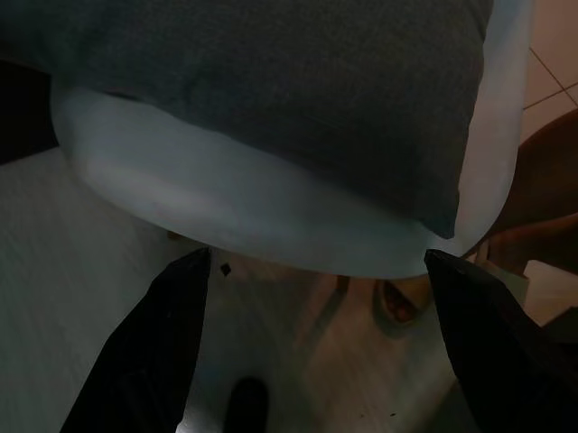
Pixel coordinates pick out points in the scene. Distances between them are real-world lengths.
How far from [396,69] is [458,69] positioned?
0.05m

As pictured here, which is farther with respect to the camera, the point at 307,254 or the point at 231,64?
the point at 307,254

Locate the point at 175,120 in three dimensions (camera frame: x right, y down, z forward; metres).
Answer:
(-0.102, -0.083, 0.327)

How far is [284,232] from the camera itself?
0.32 m

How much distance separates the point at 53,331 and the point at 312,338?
1.520ft

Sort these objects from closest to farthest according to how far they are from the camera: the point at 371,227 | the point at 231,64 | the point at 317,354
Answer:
the point at 231,64 < the point at 371,227 < the point at 317,354

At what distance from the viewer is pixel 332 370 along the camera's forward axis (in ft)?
2.13

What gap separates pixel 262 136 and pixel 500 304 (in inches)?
8.54

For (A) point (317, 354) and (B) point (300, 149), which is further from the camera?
(A) point (317, 354)

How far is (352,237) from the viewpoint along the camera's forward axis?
31.7 centimetres

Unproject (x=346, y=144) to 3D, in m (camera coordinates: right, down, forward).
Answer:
(0.040, -0.048, 0.260)

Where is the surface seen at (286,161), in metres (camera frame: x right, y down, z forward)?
(-0.002, -0.044, 0.317)

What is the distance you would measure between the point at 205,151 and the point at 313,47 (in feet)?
0.45

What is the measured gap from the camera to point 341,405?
0.63 metres

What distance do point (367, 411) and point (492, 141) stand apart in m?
0.51

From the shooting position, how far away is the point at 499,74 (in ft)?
1.12

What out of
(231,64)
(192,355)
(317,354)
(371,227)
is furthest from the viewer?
(317,354)

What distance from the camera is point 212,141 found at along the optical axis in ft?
1.07

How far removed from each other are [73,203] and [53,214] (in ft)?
0.14

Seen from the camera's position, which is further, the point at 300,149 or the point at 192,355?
the point at 300,149

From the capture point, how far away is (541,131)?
0.45 metres

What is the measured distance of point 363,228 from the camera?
1.030ft

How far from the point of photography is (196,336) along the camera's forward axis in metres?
0.09
